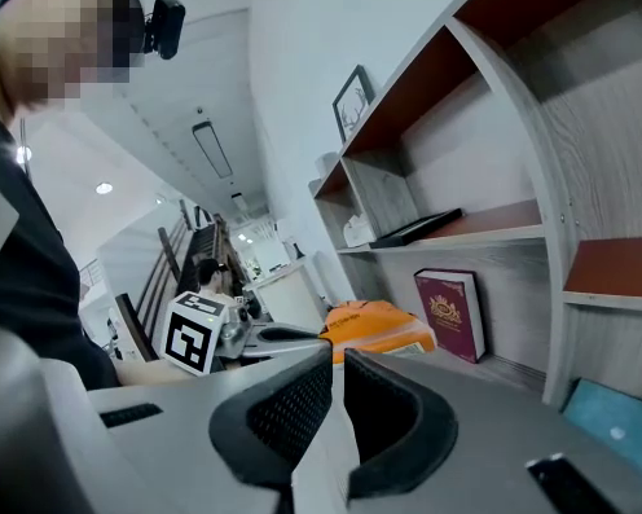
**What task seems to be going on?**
Possibly tidying or organizing shelves

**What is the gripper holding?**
The gripper doesn't appear to be holding anything.

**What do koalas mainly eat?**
Eucalyptus leaves

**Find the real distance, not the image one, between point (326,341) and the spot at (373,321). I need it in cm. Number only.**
6.3

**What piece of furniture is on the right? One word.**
Shelves

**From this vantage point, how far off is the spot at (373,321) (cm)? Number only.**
20.9

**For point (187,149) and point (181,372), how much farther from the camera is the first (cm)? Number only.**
193.5

